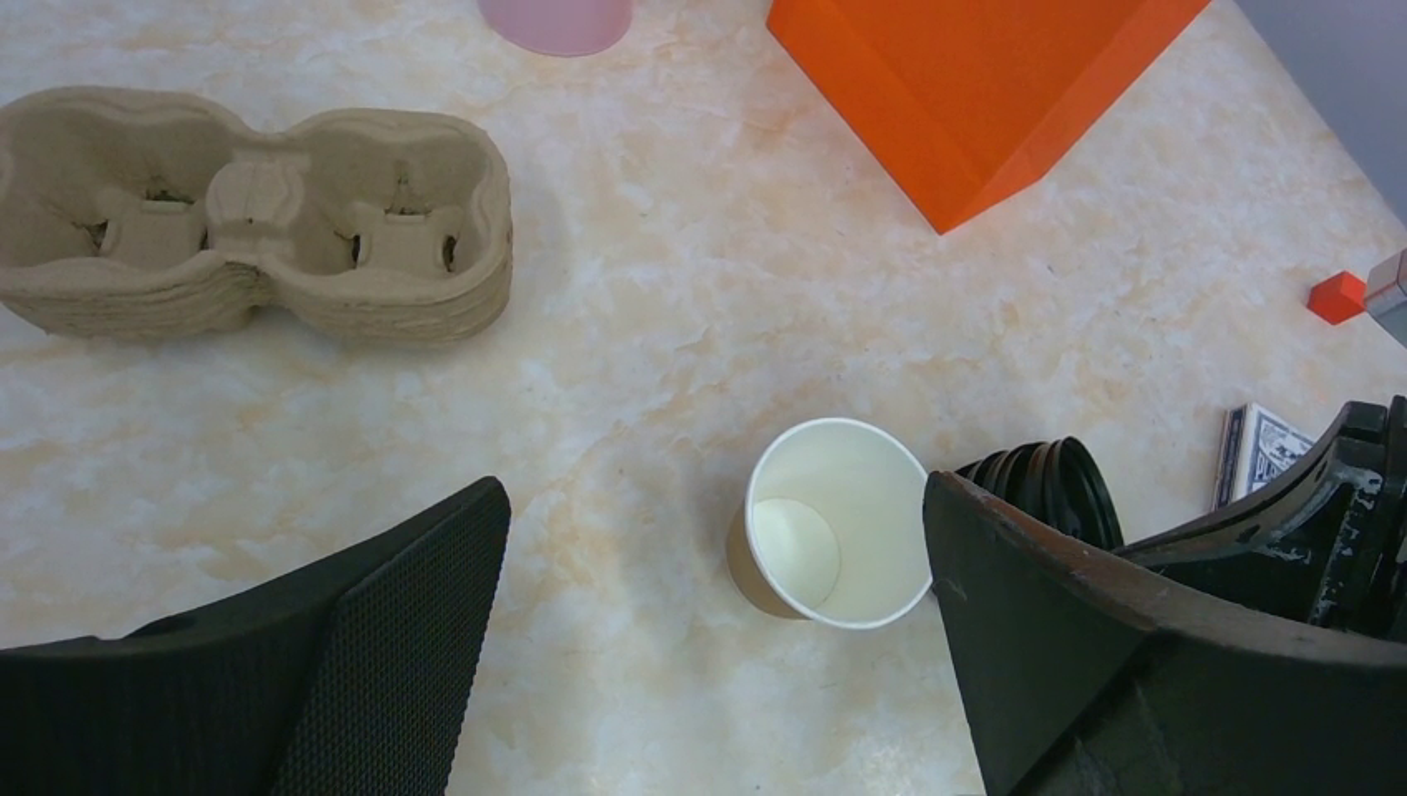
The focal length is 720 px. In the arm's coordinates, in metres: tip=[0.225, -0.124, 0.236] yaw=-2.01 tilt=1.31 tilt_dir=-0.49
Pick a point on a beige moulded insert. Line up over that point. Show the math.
Beige moulded insert: pixel (183, 219)
Spot straight below the gripper: (618, 627)
Gap right in the picture ~ -0.223 m
Gap up in the picture ~ 0.175 m
Picture right, in the arm's axes = (cos(yaw), sin(yaw)) = (cos(-2.01), sin(-2.01)) = (-0.425, -0.905)
Picture up, in the arm's axes = (-sin(yaw), cos(yaw)) = (0.905, -0.425)
Move = gap right * picture right + gap up * picture up = -0.223 * (-0.425, -0.905) + 0.175 * (0.905, -0.425) = (0.253, 0.127) m
New position = tip + move = (0.225, -0.124) + (0.253, 0.127) = (0.478, 0.003) m
Length of the move = sqrt(0.253**2 + 0.127**2) = 0.283 m
Lined up to begin with (within 0.02 m)? 0.283 >= 0.02, so no
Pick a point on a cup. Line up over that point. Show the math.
Cup: pixel (828, 548)
Spot straight below the gripper: (618, 627)
Gap right in the picture ~ 0.109 m
Gap up in the picture ~ 0.045 m
Picture right, in the arm's axes = (cos(yaw), sin(yaw)) = (cos(-2.01), sin(-2.01)) = (-0.425, -0.905)
Picture up, in the arm's axes = (-sin(yaw), cos(yaw)) = (0.905, -0.425)
Move = gap right * picture right + gap up * picture up = 0.109 * (-0.425, -0.905) + 0.045 * (0.905, -0.425) = (-0.006, -0.118) m
New position = tip + move = (0.225, -0.124) + (-0.006, -0.118) = (0.219, -0.242) m
Length of the move = sqrt((-0.006)**2 + (-0.118)**2) = 0.118 m
Lined up to begin with (within 0.02 m)? 0.118 >= 0.02, so no
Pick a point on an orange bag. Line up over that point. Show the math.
Orange bag: pixel (969, 83)
Spot straight below the gripper: (618, 627)
Gap right in the picture ~ 0.176 m
Gap up in the picture ~ 0.298 m
Picture right, in the arm's axes = (cos(yaw), sin(yaw)) = (cos(-2.01), sin(-2.01)) = (-0.425, -0.905)
Picture up, in the arm's axes = (-sin(yaw), cos(yaw)) = (0.905, -0.425)
Move = gap right * picture right + gap up * picture up = 0.176 * (-0.425, -0.905) + 0.298 * (0.905, -0.425) = (0.195, -0.286) m
New position = tip + move = (0.225, -0.124) + (0.195, -0.286) = (0.420, -0.410) m
Length of the move = sqrt(0.195**2 + (-0.286)**2) = 0.346 m
Lined up to begin with (within 0.02 m)? 0.346 >= 0.02, so no
